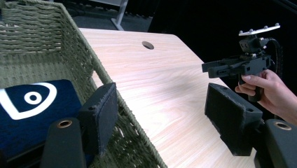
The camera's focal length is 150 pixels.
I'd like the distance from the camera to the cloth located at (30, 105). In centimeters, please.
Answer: 20.7 centimeters
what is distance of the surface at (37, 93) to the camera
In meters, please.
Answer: 0.222 meters
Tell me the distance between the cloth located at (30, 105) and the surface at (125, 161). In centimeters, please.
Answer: 15.2 centimeters
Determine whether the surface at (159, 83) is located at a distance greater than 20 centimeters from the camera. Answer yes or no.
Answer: yes
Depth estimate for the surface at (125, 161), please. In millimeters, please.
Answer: 220 millimeters
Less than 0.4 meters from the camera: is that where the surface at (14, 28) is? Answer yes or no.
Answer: yes
